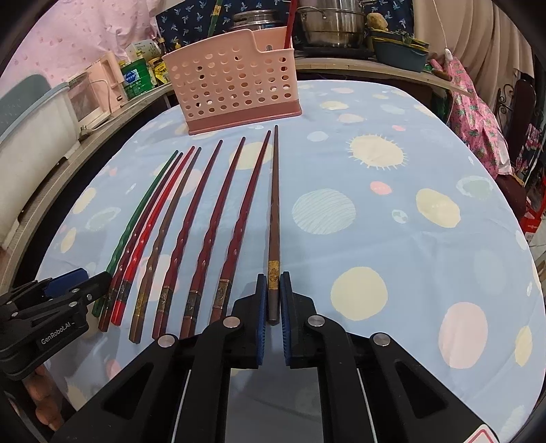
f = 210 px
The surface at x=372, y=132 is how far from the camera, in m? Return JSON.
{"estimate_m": 0.226}
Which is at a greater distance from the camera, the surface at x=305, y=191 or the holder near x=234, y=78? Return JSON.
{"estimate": "holder near x=234, y=78"}
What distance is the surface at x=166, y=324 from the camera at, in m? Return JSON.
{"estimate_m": 0.119}
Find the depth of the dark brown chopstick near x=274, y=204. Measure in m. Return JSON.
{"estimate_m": 0.169}
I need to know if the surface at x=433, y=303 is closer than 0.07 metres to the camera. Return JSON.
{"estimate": false}
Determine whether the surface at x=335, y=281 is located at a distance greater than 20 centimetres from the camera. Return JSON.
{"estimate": false}
